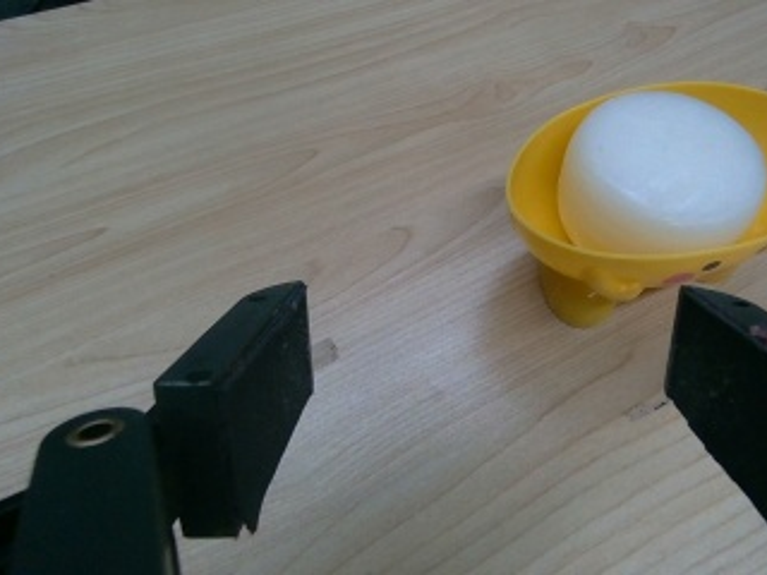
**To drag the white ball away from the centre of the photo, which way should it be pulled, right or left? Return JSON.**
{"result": "right"}

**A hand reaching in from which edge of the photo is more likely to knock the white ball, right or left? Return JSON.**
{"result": "right"}

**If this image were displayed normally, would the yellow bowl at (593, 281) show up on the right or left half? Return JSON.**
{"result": "right"}

